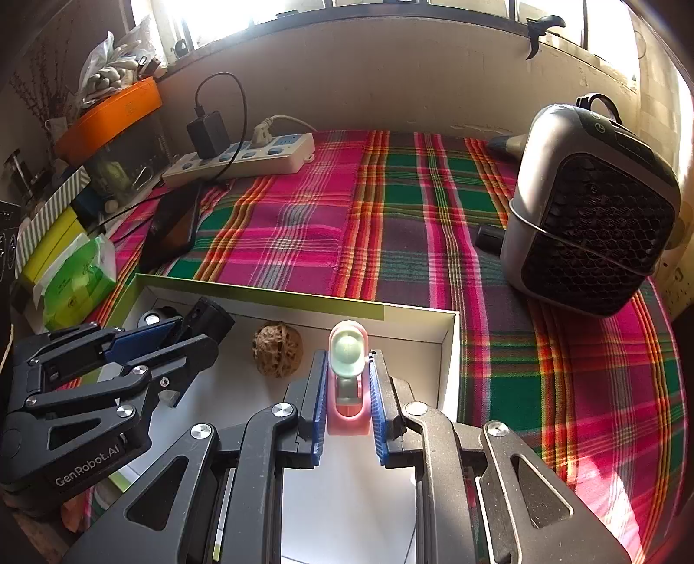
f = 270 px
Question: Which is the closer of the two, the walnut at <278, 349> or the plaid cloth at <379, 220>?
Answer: walnut

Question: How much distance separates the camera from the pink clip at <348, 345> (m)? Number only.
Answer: 0.11

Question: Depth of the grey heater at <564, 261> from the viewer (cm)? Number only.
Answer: 12

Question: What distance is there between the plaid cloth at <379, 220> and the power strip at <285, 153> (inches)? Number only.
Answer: 6

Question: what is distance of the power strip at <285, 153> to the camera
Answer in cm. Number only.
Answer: 28

